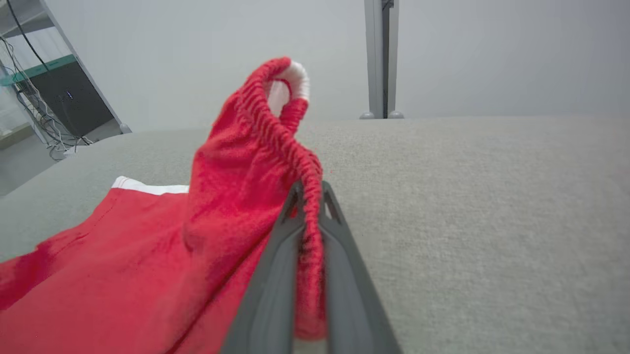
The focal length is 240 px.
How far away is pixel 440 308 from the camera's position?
129mm

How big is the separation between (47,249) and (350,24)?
0.592m

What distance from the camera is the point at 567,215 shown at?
0.161 meters

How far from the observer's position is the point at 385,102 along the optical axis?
1.994 ft

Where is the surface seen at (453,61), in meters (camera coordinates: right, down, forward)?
(0.295, -0.237, 0.502)

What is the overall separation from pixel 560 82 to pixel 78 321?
0.764 meters

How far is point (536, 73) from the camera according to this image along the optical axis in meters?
0.466

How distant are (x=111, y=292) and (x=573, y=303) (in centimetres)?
27.1

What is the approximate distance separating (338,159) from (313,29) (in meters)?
0.423

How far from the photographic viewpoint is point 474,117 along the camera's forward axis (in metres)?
0.328

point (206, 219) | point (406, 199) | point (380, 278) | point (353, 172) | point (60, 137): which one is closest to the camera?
point (206, 219)

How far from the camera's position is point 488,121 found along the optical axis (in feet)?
1.001

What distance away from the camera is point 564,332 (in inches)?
4.33

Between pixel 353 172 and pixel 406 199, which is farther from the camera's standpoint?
pixel 353 172

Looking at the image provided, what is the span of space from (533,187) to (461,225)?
0.076m

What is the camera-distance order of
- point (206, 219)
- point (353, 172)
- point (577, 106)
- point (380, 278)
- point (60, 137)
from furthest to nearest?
1. point (60, 137)
2. point (577, 106)
3. point (353, 172)
4. point (380, 278)
5. point (206, 219)

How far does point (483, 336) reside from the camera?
116 millimetres

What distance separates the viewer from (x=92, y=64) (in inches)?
30.57

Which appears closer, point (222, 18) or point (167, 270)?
point (167, 270)

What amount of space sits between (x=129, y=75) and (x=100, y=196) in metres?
0.683

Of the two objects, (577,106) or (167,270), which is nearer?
(167,270)

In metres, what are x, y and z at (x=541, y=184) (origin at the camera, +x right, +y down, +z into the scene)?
(0.182, 0.008, 0.187)

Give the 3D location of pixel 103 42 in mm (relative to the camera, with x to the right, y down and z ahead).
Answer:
(-636, -403, 710)
